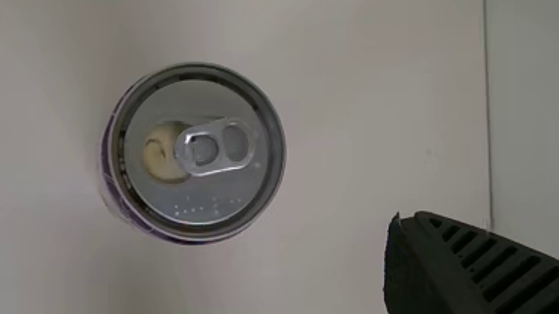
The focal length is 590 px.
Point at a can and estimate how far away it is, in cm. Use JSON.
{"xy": [192, 157], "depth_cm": 17.8}
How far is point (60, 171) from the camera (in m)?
0.315
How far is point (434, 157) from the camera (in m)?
0.365
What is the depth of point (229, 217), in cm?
18.2
